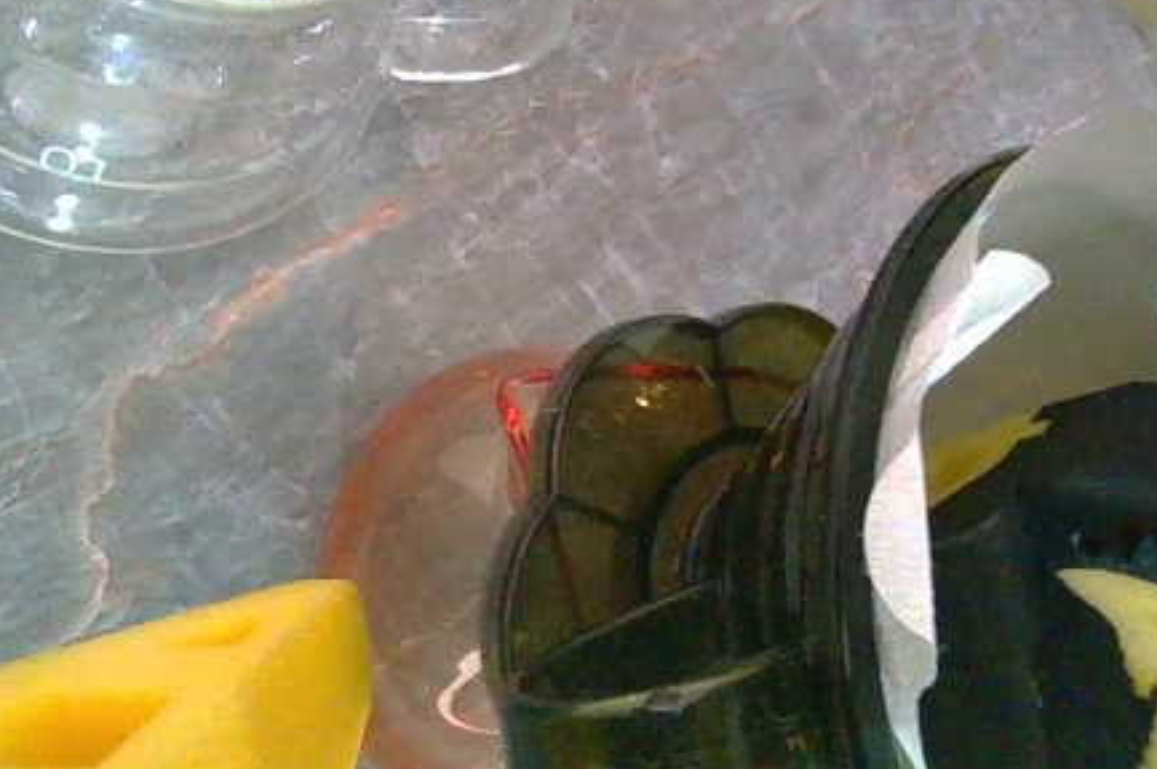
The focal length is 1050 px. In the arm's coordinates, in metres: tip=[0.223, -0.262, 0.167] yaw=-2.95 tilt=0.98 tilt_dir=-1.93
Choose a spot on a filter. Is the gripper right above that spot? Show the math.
Filter: pixel (1102, 228)
Going straight down, the gripper lands at: (238, 616)
Gap right in the image ≈ 0.055 m
Gap up in the image ≈ 0.046 m
Image right, in the arm's axes = (cos(yaw), sin(yaw)) = (cos(-2.95), sin(-2.95)) = (-0.982, -0.190)
Image up, in the arm's axes = (-sin(yaw), cos(yaw)) = (0.190, -0.982)
Move = gap right × image right + gap up × image up = 0.055 × (-0.982, -0.190) + 0.046 × (0.190, -0.982) = (-0.045, -0.056) m
Target = tip + move = (0.223, -0.262) + (-0.045, -0.056) = (0.178, -0.318) m
Distance to move = √((-0.045)² + (-0.056)²) = 0.072 m
Lined up (within 0.02 m)? 0.072 ≥ 0.02, so no
